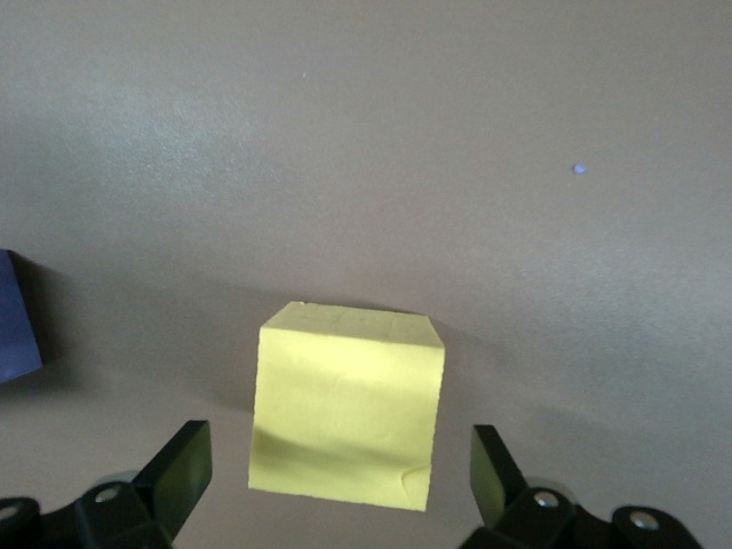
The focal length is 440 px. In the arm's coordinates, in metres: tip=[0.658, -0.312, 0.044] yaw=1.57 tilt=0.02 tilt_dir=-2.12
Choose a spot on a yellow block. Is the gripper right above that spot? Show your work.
Yellow block: at (349, 378)
Spot straight below the gripper: (341, 446)
Gap right in the picture ≈ 0.005 m
Gap up in the picture ≈ 0.030 m
Picture right, in the arm's axes = (cos(yaw), sin(yaw)) = (cos(1.57), sin(1.57)) = (0.001, 1.000)
Picture up, in the arm's axes = (-sin(yaw), cos(yaw)) = (-1.000, 0.001)
Move = gap right × picture right + gap up × picture up = 0.005 × (0.001, 1.000) + 0.030 × (-1.000, 0.001) = (-0.030, 0.005) m
Goal = tip + move = (0.658, -0.312) + (-0.030, 0.005) = (0.628, -0.307) m
Distance to move = √((-0.030)² + 0.005²) = 0.030 m
Lined up (within 0.02 m)? 0.030 ≥ 0.02, so no
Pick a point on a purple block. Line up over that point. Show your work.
Purple block: at (18, 348)
Spot straight below the gripper: (341, 446)
Gap right in the picture ≈ -0.152 m
Gap up in the picture ≈ 0.029 m
Picture right, in the arm's axes = (cos(yaw), sin(yaw)) = (cos(1.57), sin(1.57)) = (0.001, 1.000)
Picture up, in the arm's axes = (-sin(yaw), cos(yaw)) = (-1.000, 0.001)
Move = gap right × picture right + gap up × picture up = -0.152 × (0.001, 1.000) + 0.029 × (-1.000, 0.001) = (-0.029, -0.152) m
Goal = tip + move = (0.658, -0.312) + (-0.029, -0.152) = (0.629, -0.464) m
Distance to move = √((-0.029)² + (-0.152)²) = 0.155 m
Lined up already (within 0.02 m)? 0.155 ≥ 0.02, so no
